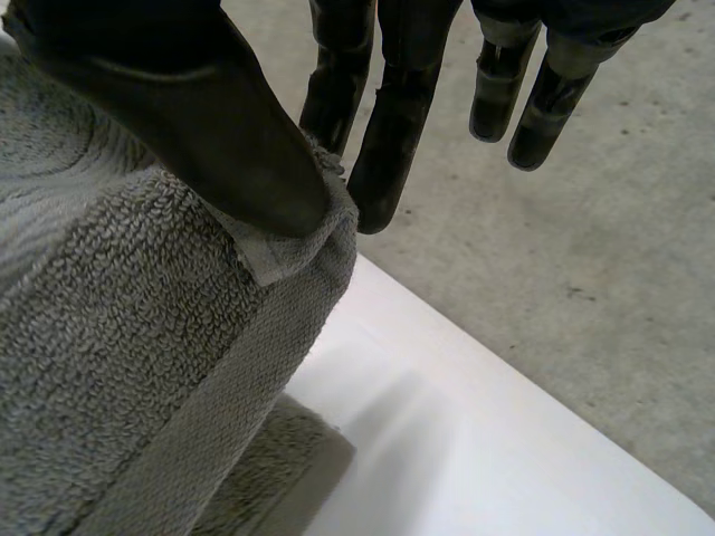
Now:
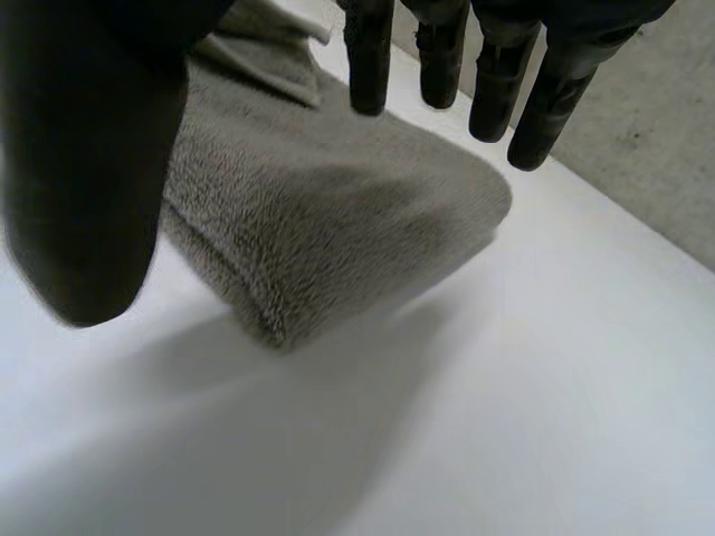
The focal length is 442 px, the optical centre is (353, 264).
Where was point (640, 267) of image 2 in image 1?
[390, 349]
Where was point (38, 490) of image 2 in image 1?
out of view
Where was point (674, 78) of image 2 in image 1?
[430, 156]
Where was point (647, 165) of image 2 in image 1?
[421, 242]
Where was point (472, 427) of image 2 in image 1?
out of view
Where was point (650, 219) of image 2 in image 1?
[431, 298]
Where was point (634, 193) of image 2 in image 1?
[413, 271]
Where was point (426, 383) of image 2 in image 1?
out of view
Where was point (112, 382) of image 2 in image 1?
out of view
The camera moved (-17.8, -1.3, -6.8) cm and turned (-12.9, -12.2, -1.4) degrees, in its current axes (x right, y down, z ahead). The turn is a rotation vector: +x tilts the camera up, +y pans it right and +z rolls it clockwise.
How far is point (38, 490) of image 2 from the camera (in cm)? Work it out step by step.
Same point in image 1: out of view, so can't triangulate
Estimated depth ≈ 15.3 cm
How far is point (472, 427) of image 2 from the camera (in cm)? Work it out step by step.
Same point in image 1: out of view, so can't triangulate
Estimated depth ≈ 22.9 cm
